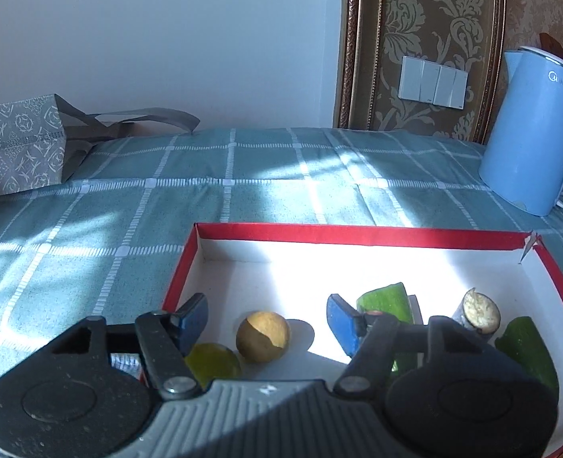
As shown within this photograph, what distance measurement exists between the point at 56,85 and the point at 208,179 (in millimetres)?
500

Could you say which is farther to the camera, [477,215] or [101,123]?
[101,123]

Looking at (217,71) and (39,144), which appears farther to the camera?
(217,71)

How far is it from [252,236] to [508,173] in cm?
37.7

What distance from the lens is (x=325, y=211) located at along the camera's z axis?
0.289 meters

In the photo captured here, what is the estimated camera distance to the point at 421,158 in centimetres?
41.4

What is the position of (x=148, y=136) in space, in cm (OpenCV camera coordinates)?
(-21.0, -14.7, 42.5)

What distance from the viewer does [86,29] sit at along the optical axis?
399 millimetres

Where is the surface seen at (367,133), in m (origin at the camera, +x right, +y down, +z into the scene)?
(0.152, -0.167, 0.488)

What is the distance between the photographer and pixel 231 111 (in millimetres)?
551

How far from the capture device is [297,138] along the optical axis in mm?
427

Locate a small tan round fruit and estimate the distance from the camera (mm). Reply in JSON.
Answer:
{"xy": [263, 335], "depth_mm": 150}

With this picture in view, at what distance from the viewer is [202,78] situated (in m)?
0.504

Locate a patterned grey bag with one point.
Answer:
(13,145)

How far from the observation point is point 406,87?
1.642 ft

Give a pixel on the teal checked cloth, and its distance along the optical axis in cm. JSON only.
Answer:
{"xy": [157, 213], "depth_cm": 27.2}

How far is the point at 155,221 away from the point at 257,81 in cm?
38.3

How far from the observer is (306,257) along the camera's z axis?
218 mm

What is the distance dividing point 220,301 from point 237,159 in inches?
8.72
